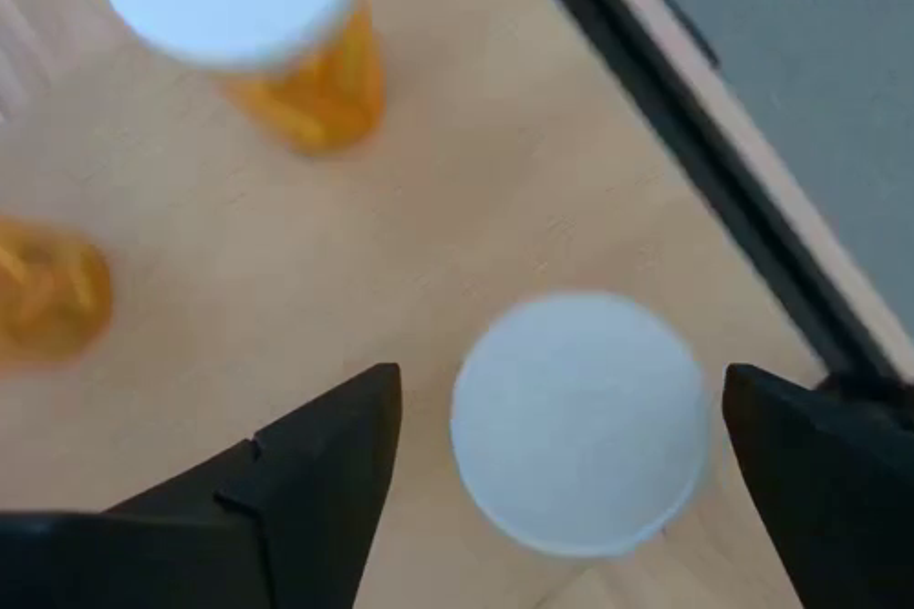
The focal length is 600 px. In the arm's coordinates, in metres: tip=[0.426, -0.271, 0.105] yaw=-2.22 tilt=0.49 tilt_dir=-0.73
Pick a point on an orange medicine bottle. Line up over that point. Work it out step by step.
Orange medicine bottle: at (256, 15)
Going straight down, the gripper lands at: (571, 384)
Error right in the picture ≈ -0.058 m
Error up in the picture ≈ 0.064 m
Picture right, in the arm's axes = (cos(yaw), sin(yaw)) = (cos(-2.22), sin(-2.22)) = (-0.605, -0.797)
Picture up, in the arm's axes = (-sin(yaw), cos(yaw)) = (0.797, -0.605)
Move = error right × picture right + error up × picture up = -0.058 × (-0.605, -0.797) + 0.064 × (0.797, -0.605) = (0.086, 0.008) m
Target = tip + move = (0.426, -0.271) + (0.086, 0.008) = (0.512, -0.263) m
Distance to move = √(0.086² + 0.008²) = 0.086 m
Lined up before moving (within 0.02 m)? 0.086 ≥ 0.02, so no
